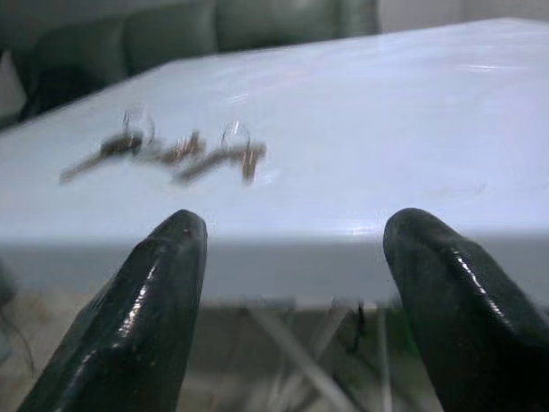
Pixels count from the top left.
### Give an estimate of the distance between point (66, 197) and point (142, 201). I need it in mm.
66 mm.

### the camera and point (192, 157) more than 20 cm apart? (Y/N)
Y.

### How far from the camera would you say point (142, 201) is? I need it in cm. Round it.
23 cm.

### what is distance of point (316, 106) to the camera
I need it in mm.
357 mm.

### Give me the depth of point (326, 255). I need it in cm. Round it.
17 cm.

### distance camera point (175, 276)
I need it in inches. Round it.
3 in.

